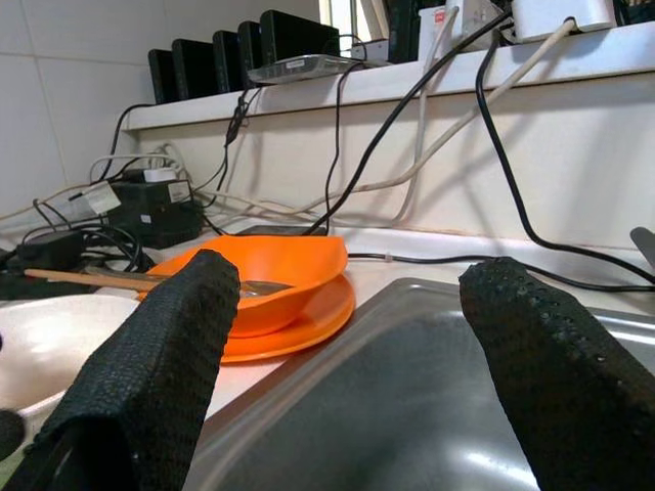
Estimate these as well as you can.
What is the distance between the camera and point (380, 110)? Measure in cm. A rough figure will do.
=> The camera sees point (380, 110) at a depth of 51 centimeters.
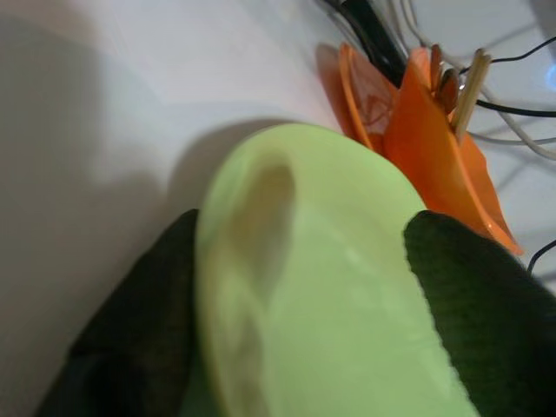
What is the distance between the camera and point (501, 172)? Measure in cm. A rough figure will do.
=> The camera sees point (501, 172) at a depth of 50 centimeters.
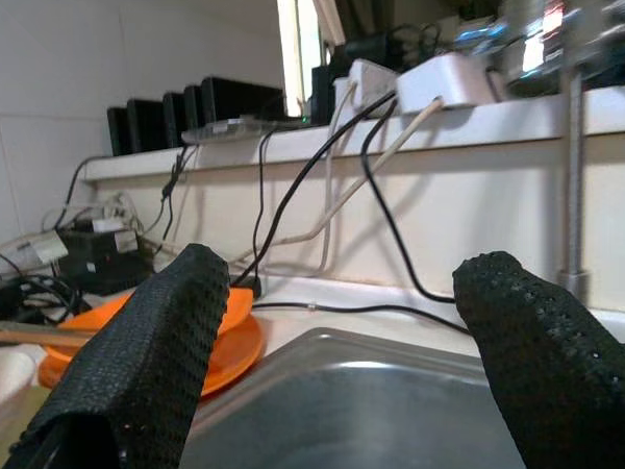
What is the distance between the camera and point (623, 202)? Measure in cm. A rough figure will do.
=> The camera sees point (623, 202) at a depth of 35 centimeters.
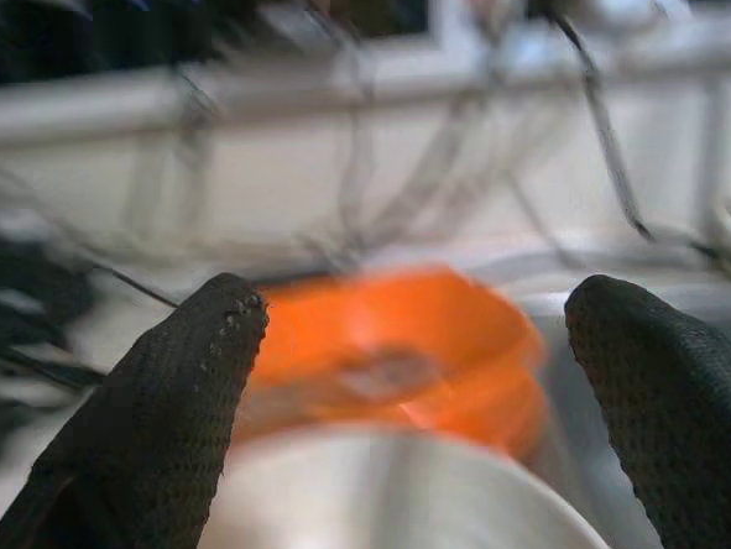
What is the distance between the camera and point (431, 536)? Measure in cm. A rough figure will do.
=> The camera sees point (431, 536) at a depth of 19 centimeters.
